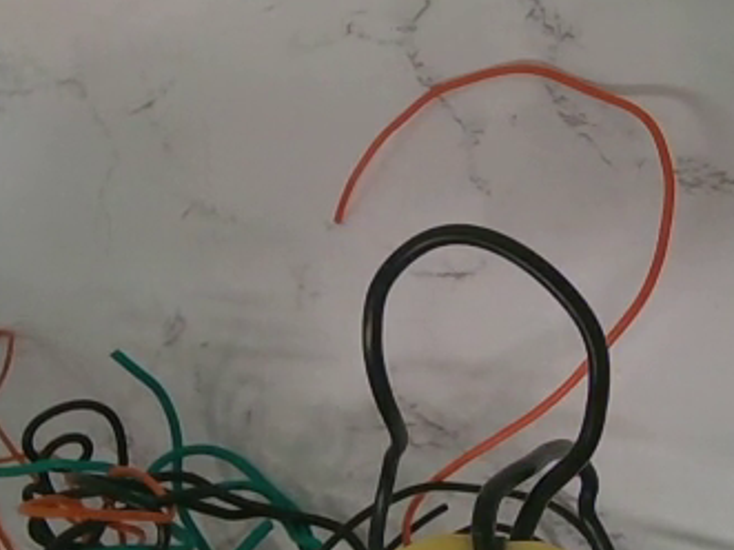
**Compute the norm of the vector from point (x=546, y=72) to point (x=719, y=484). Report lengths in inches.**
4 inches

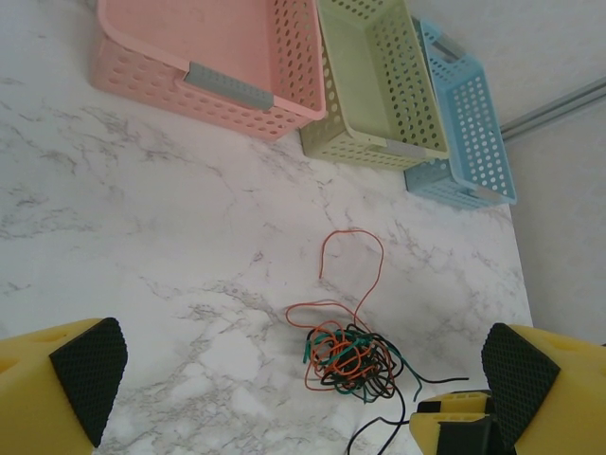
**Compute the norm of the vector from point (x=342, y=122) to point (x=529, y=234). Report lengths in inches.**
26 inches

